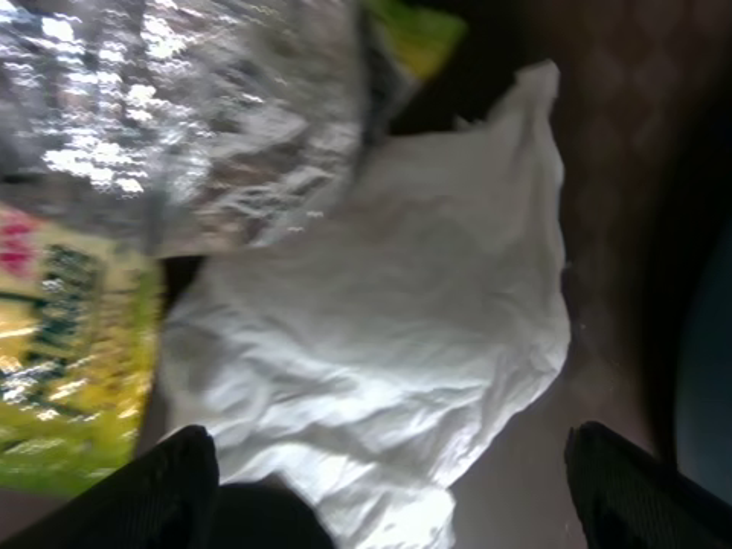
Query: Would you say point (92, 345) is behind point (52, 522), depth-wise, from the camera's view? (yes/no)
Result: yes
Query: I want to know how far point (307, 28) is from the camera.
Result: 11.4 cm from the camera.
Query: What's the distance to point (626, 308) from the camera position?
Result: 14.2 cm from the camera.
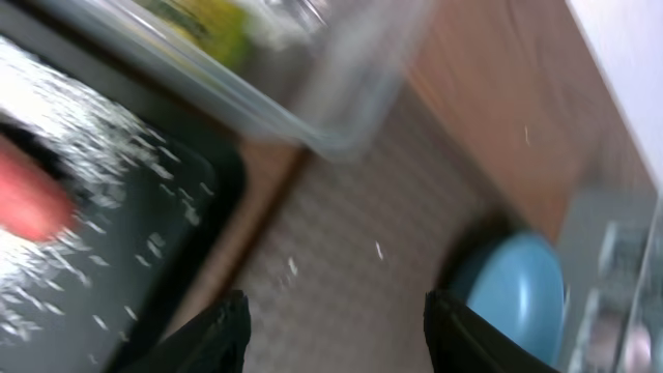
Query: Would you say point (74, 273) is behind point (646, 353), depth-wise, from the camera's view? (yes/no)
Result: no
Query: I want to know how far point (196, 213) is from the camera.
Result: 22.2 cm from the camera.
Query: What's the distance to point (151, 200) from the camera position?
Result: 20.8 cm from the camera.
